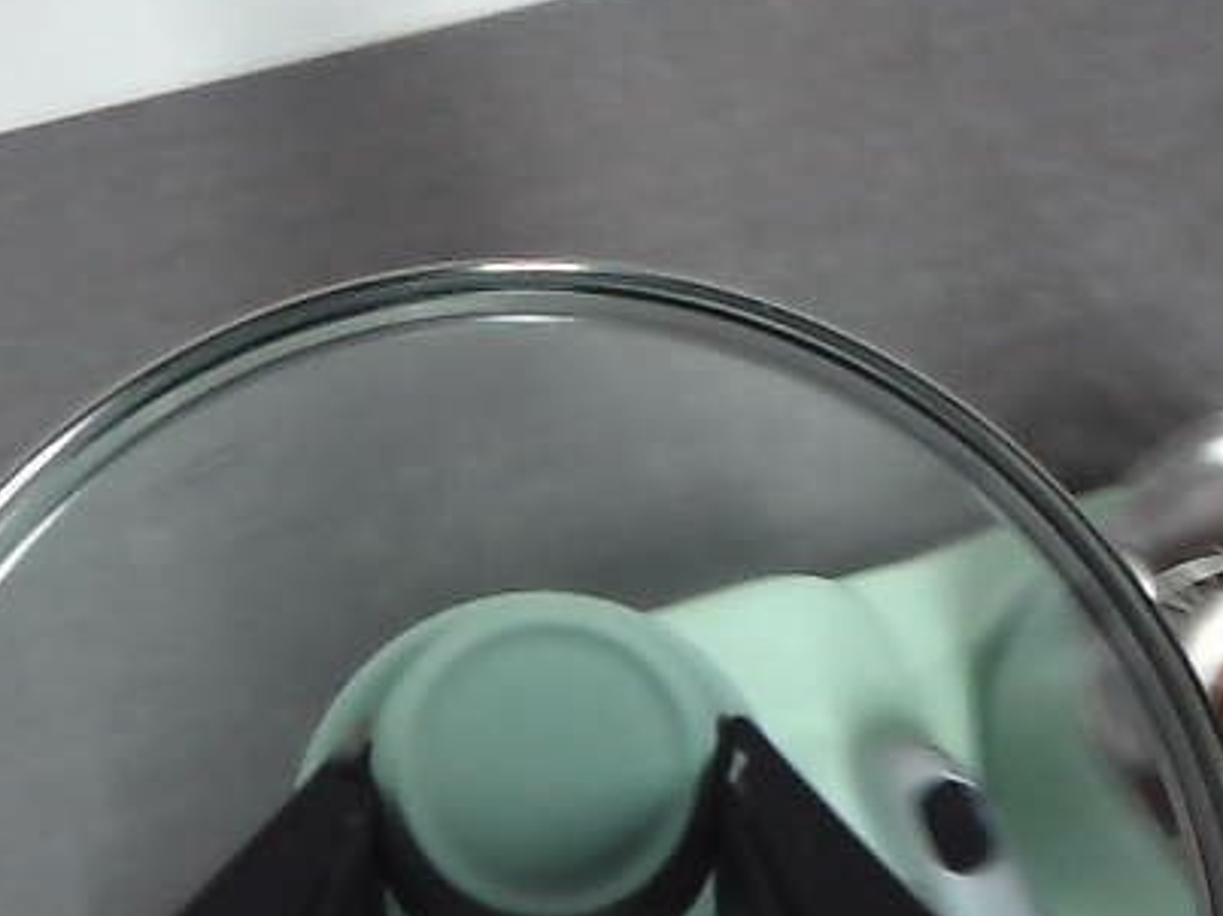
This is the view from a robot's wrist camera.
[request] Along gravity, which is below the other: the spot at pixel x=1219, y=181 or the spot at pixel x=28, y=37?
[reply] The spot at pixel x=1219, y=181
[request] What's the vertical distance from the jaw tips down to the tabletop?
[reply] Around 339mm
